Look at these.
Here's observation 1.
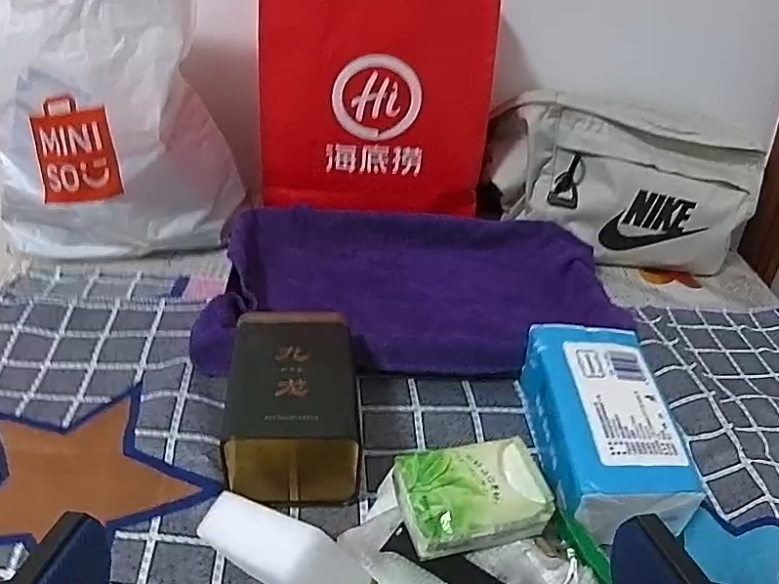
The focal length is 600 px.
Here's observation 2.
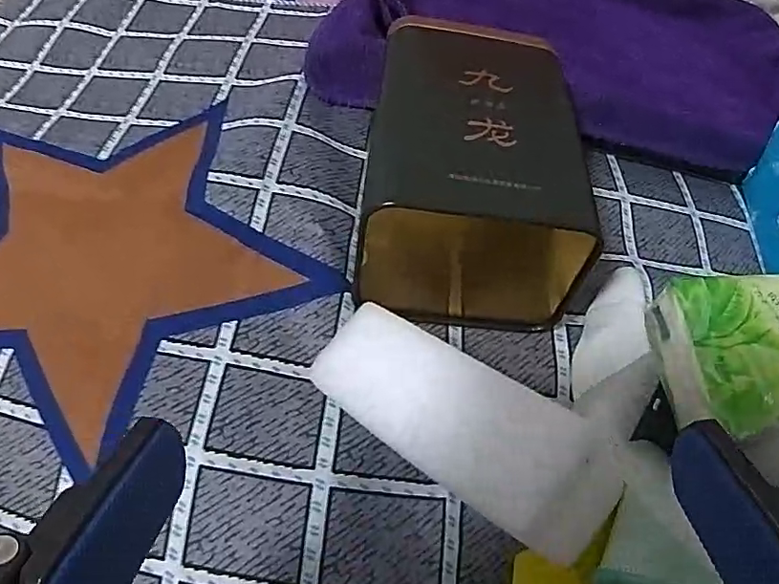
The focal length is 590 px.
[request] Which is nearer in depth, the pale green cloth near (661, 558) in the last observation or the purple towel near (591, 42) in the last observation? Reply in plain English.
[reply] Measured from the camera, the closer of the pale green cloth near (661, 558) in the last observation and the purple towel near (591, 42) in the last observation is the pale green cloth.
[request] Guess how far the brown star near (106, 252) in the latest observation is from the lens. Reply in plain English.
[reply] From where the picture was taken, the brown star near (106, 252) in the latest observation is about 21.3 cm away.
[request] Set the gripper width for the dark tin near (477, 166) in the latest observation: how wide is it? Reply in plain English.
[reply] The dark tin near (477, 166) in the latest observation has a width of 7.7 cm.
